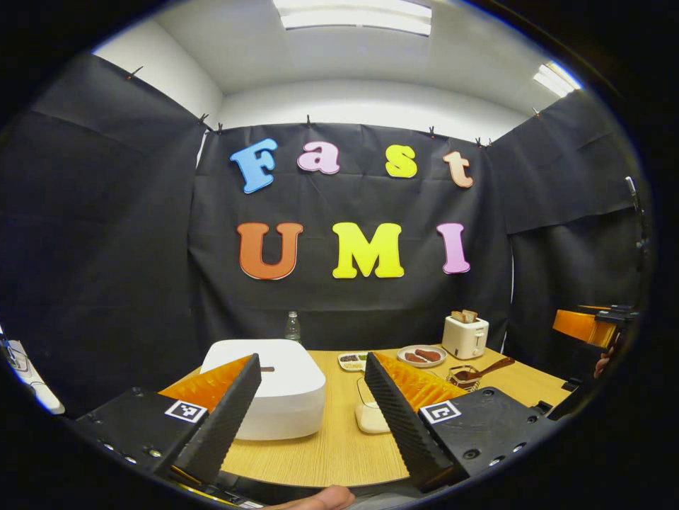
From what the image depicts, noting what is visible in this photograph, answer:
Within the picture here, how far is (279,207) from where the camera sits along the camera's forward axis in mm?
1028

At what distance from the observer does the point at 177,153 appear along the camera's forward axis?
79.3 centimetres

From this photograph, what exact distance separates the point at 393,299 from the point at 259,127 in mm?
1297

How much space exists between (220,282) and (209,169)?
0.68m

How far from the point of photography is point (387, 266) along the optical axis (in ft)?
3.46

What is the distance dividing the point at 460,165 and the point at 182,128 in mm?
1554

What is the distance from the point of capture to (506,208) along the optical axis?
0.99 metres

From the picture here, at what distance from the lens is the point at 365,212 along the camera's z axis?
107.1cm

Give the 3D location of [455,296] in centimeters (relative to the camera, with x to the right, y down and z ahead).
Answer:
(60.4, 23.8, 104.2)

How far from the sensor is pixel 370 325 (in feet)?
3.30

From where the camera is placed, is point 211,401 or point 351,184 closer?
point 211,401

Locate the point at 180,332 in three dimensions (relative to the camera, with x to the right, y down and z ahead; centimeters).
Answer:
(-72.1, 40.5, 78.8)

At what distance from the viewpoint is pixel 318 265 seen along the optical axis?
101.4 centimetres

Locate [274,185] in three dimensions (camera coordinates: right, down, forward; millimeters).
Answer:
(-315, -393, 1038)

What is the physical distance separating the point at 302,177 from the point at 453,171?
33.27 inches

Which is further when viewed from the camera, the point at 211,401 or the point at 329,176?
the point at 329,176

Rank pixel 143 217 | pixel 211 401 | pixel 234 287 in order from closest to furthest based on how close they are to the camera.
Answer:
pixel 211 401 → pixel 143 217 → pixel 234 287

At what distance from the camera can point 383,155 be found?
110.9 centimetres

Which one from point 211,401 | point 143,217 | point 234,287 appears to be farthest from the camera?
point 234,287

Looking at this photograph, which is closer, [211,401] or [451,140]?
[211,401]

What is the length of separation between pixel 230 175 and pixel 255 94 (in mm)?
1080

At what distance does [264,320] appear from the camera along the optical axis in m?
0.95

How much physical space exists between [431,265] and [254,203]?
92.6cm
